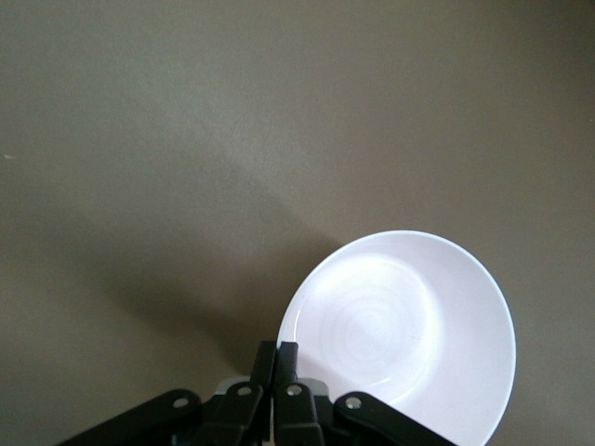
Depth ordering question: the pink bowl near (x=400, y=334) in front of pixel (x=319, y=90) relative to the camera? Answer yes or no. yes
